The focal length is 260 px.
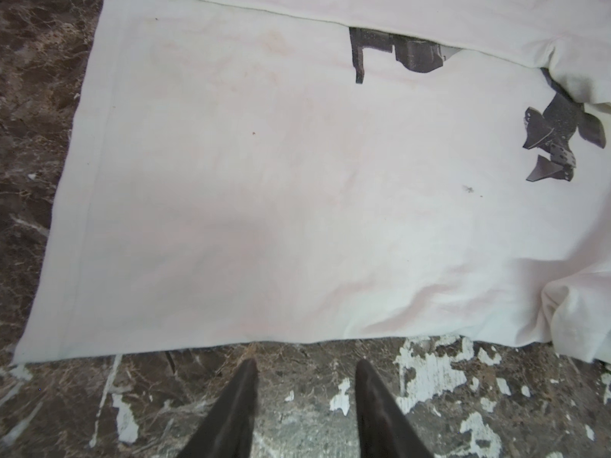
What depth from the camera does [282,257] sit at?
188 mm

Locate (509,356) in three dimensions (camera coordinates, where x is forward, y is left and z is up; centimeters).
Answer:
(20.8, -16.6, -9.7)

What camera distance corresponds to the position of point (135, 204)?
177 millimetres

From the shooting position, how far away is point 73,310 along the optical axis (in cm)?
15.9

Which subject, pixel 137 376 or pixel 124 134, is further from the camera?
pixel 124 134

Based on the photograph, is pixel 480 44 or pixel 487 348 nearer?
pixel 487 348

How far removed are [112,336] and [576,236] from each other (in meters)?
0.388

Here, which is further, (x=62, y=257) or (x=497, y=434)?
(x=497, y=434)

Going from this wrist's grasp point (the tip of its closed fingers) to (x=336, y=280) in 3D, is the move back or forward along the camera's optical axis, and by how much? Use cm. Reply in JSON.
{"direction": "forward", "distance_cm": 9.6}

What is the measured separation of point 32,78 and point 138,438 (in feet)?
0.784

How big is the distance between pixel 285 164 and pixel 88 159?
0.135 m

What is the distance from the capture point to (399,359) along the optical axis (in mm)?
191

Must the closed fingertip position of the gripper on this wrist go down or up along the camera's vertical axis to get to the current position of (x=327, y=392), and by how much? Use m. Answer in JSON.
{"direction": "down", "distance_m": 0.056}

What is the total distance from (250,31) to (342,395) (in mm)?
281

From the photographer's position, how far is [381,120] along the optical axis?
0.741 feet

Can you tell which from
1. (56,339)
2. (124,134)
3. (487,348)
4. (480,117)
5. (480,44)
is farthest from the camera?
(480,44)

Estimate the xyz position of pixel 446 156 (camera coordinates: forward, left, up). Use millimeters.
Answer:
(230, -126, 61)

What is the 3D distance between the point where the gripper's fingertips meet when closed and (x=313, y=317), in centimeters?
8.8

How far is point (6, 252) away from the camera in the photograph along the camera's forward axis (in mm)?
158

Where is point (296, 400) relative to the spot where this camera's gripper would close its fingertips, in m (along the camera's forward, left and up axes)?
(0.077, 0.006, -0.058)

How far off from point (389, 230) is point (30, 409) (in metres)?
0.251

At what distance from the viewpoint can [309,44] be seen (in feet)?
0.751

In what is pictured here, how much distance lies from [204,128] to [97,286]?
0.124 metres

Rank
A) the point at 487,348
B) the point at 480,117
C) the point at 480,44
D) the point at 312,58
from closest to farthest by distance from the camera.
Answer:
the point at 487,348
the point at 312,58
the point at 480,117
the point at 480,44

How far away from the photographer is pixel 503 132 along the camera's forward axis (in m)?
0.250

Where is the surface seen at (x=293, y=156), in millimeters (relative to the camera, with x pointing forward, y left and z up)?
(203, 10, 54)

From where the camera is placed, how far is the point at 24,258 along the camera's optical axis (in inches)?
6.28
